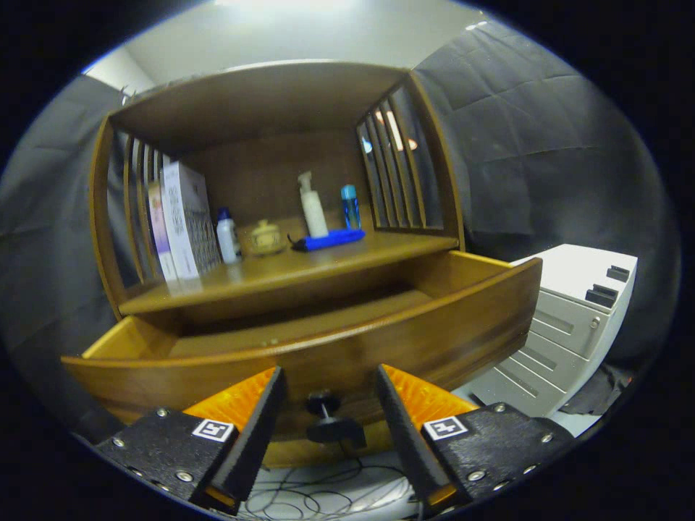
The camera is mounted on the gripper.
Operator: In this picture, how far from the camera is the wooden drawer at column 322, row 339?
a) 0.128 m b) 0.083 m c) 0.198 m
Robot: a
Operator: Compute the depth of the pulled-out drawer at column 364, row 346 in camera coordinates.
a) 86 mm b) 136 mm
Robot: b
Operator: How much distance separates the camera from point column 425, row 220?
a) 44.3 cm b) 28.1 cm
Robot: a
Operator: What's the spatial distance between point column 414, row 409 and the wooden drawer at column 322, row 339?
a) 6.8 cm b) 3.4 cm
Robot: a
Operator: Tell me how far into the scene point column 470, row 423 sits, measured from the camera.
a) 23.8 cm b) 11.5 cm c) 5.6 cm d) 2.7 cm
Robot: c
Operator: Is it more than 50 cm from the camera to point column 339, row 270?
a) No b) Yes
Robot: a
